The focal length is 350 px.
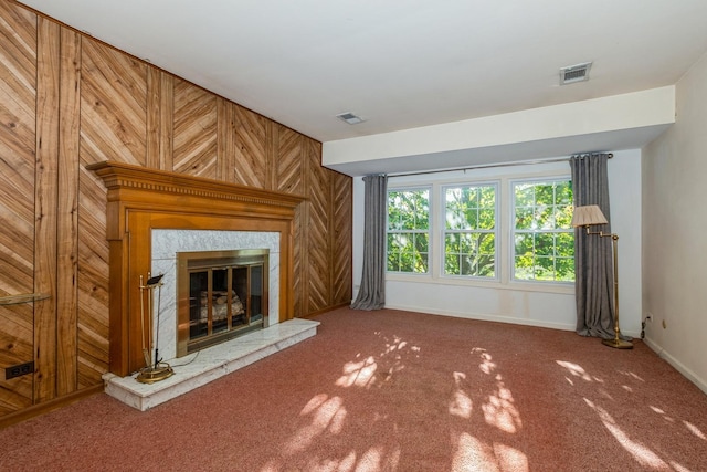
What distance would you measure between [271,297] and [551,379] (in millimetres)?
2807

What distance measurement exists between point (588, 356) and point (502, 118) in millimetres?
2604

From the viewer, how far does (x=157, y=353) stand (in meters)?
2.63

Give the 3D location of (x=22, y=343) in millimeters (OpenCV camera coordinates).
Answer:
(-2053, 665, 2152)

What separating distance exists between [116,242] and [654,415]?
387 centimetres

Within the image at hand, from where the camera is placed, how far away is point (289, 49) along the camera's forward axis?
8.56ft

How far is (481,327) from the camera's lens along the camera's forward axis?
4.49 m

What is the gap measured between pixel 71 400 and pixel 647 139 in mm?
5653

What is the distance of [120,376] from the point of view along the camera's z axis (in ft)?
8.19

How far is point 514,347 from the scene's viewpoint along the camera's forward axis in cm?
367

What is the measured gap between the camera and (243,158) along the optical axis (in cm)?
378

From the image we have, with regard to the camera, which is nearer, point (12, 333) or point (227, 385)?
point (12, 333)

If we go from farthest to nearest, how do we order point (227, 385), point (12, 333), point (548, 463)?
point (227, 385) > point (12, 333) > point (548, 463)

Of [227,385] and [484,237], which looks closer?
[227,385]

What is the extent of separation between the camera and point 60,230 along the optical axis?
7.61ft

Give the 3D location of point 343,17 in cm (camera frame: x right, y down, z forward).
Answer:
(-7, -141, 223)

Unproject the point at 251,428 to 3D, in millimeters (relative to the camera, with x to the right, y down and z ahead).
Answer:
(-611, 1150, 2076)

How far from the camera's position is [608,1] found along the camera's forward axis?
2.07 metres

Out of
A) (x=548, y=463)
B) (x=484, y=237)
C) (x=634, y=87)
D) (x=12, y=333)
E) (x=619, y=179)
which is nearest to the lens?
(x=548, y=463)

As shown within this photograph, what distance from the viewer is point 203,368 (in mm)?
2678

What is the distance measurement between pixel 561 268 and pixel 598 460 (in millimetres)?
3244

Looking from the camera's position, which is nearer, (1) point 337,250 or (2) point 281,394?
(2) point 281,394

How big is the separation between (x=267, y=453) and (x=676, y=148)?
4.13 metres
